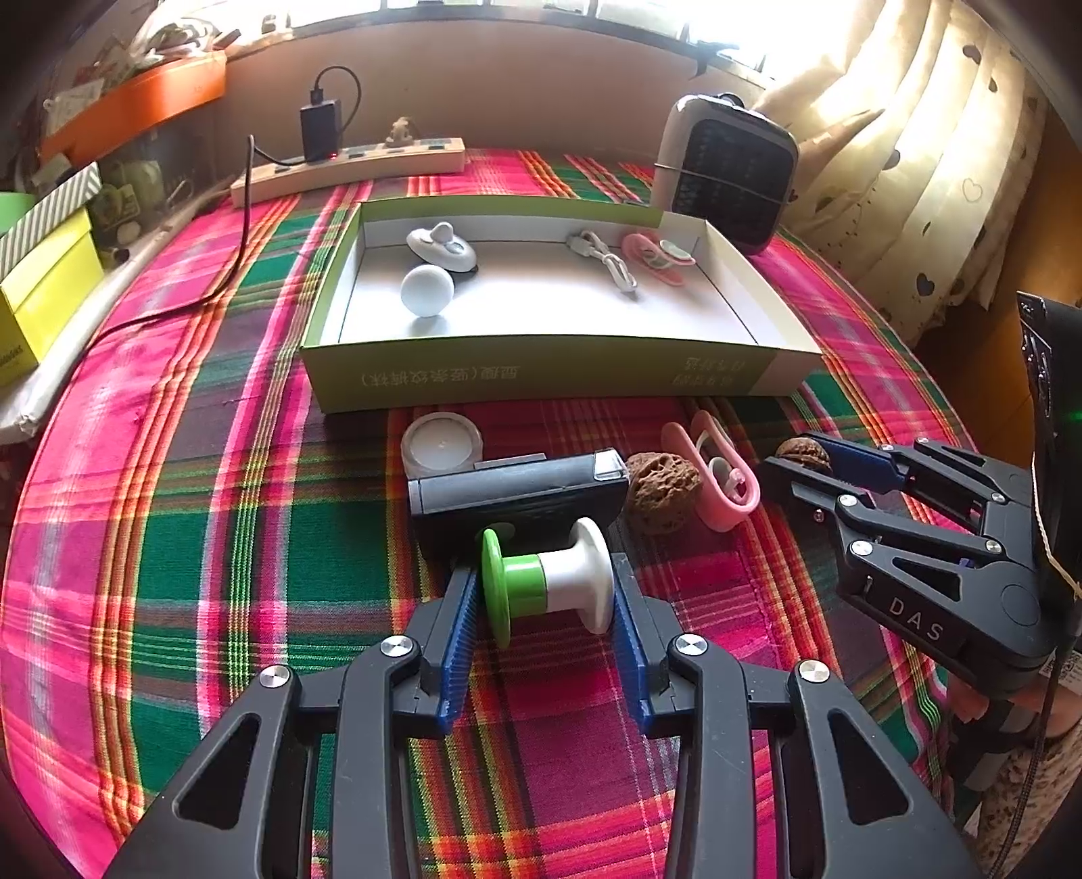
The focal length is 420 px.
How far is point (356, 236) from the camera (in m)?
0.198
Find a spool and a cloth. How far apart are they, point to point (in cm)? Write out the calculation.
Spool: at (573, 578), depth ≈ 10.2 cm
Cloth: at (204, 529), depth ≈ 11.7 cm
Difference in the image plane ≈ 13.4 cm
Depth difference = 11.7 - 10.2 = 1.5 cm
Distance = √(difference in the image plane² + depth difference²) = √(13.4² + 1.5²) = 13.5 cm
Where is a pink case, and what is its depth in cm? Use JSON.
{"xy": [719, 511], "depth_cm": 13.8}
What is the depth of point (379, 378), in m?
0.143
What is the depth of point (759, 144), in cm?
22.0
